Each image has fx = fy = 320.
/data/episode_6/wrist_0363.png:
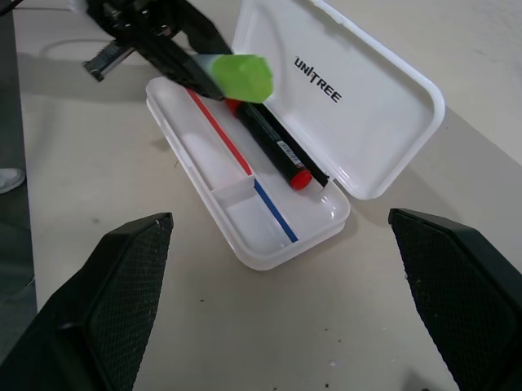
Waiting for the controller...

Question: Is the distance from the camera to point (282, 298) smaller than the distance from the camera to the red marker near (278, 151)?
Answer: yes

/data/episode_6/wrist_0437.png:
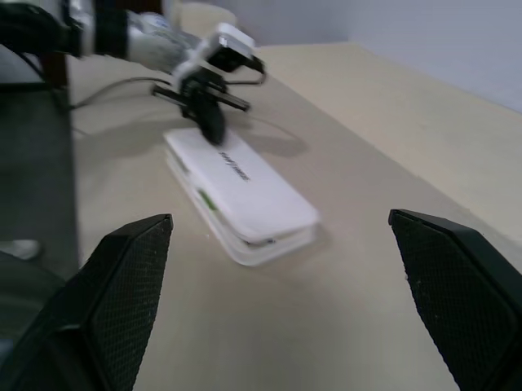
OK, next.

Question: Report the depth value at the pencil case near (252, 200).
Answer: 307 millimetres

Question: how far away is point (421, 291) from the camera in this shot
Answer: 84 millimetres

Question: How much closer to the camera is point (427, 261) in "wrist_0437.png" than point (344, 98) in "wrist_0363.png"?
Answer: 139 millimetres

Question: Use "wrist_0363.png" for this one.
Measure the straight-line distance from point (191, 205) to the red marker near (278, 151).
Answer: 76 millimetres

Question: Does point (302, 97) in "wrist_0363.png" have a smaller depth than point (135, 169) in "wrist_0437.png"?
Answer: yes

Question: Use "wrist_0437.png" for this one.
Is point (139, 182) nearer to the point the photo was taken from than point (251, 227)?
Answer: no

